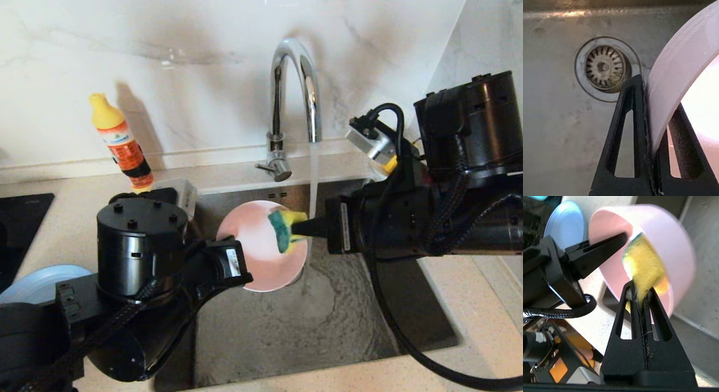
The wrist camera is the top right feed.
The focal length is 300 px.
Determine whether the point at (699, 104) is positioned farther from the camera than the point at (609, 43).
[A] No
[B] Yes
A
Tell me how far into the scene the drain strainer at (602, 68) sits, measured from the camera.
[A] 1.146 m
[B] 0.240 m
[C] 0.524 m
C
how far away is the point at (570, 37) from the camera in this shot
[A] 1.282 m
[B] 0.519 m
[C] 0.816 m
[D] 2.015 m
B
Let me know whether the point at (593, 100) is farther from the camera than 0.68 m.
[A] No
[B] Yes
A
What's the depth of the point at (546, 111) in this frame?
[A] 1.095 m
[B] 0.481 m
[C] 0.725 m
B
